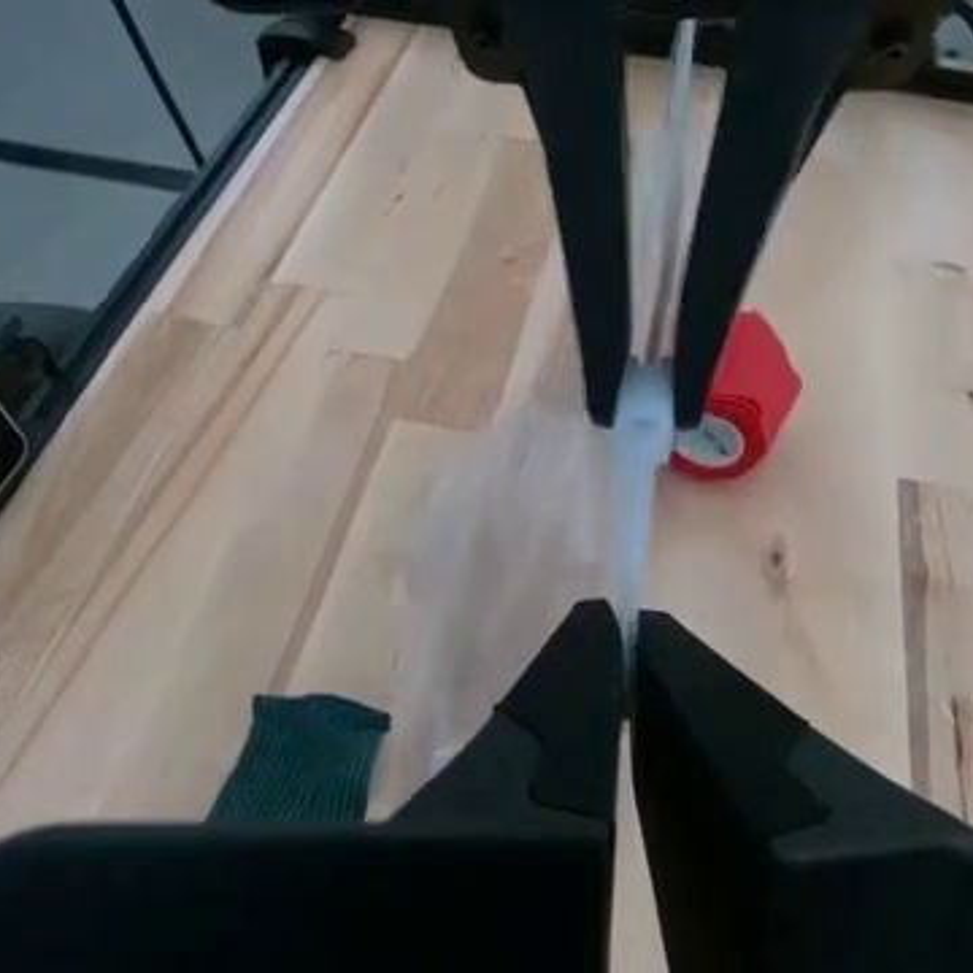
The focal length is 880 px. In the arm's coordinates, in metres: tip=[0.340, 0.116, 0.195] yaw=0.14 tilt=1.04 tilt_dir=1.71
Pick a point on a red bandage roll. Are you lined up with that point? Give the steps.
Red bandage roll: pixel (717, 450)
Going straight down, the gripper lands at: (578, 966)
Error right in the picture ~ 0.060 m
Error up in the picture ~ 0.183 m
Picture right, in the arm's axes = (cos(yaw), sin(yaw)) = (cos(0.14), sin(0.14)) = (0.990, 0.140)
Picture up, in the arm's axes = (-sin(yaw), cos(yaw)) = (-0.140, 0.990)
Move = error right * picture right + error up * picture up = 0.060 * (0.990, 0.140) + 0.183 * (-0.140, 0.990) = (0.034, 0.190) m
Goal = tip + move = (0.340, 0.116) + (0.034, 0.190) = (0.374, 0.306) m
Length of the move = sqrt(0.034**2 + 0.190**2) = 0.193 m
Lined up (within 0.02 m)? 0.193 >= 0.02, so no
